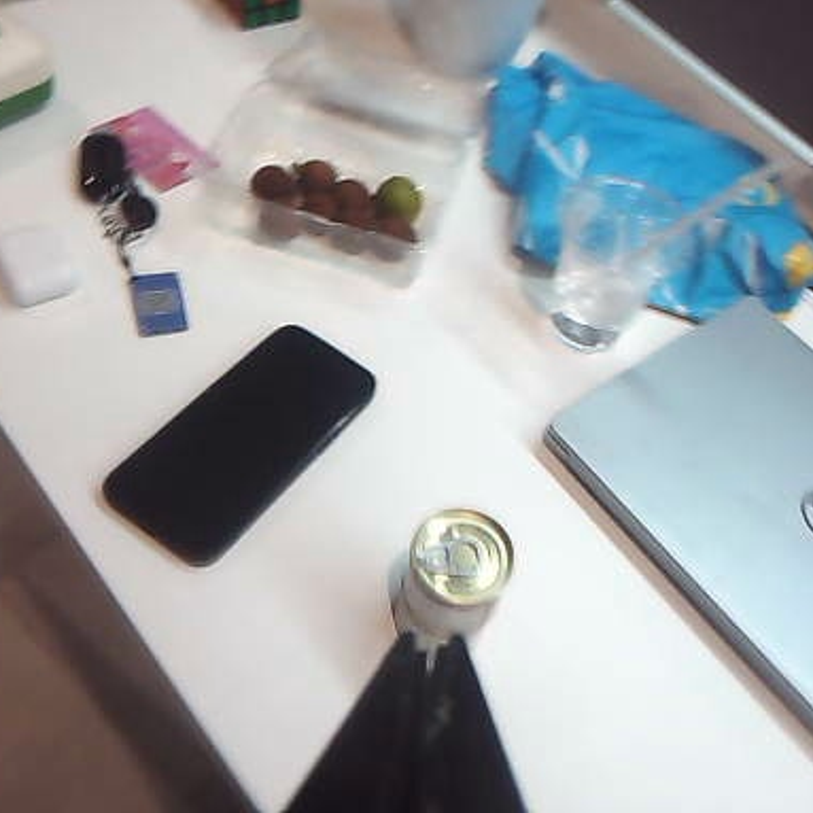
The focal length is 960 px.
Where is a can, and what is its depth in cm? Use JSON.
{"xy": [457, 569], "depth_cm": 49.3}
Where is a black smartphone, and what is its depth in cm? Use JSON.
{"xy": [221, 461], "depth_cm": 57.2}
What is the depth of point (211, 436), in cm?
58.2
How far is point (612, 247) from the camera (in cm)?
63.2
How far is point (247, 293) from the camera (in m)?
0.67
